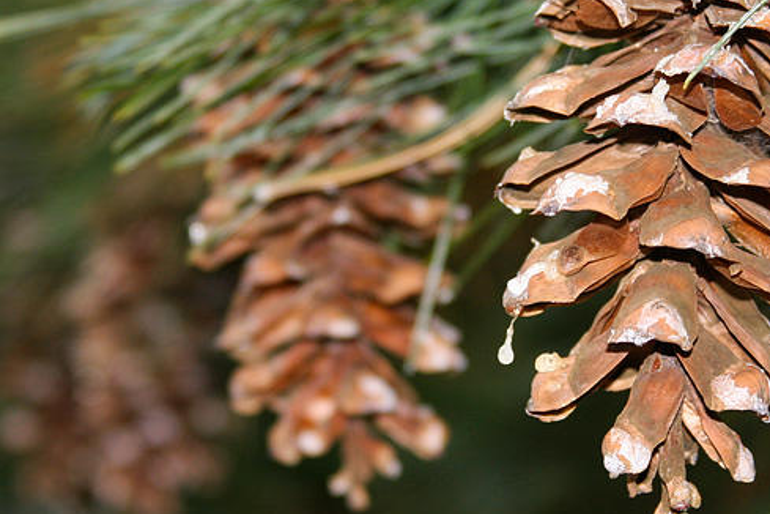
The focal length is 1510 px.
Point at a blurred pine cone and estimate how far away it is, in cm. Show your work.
Pixel: (326, 283)
Opposite edges: (292, 74), (367, 503)
Size in the image = sqrt((367 - 292)^2 + (503 - 74)^2) = 436 px
Physical size: about 10.6 cm
Distance from the camera = focal length * physical size / size in the image = 1510 * 10.6 / 436 = 36.7 cm
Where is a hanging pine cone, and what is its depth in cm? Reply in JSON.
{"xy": [699, 155], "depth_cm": 26.5}
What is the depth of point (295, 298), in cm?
37.0
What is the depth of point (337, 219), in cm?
36.5
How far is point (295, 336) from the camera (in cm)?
36.7
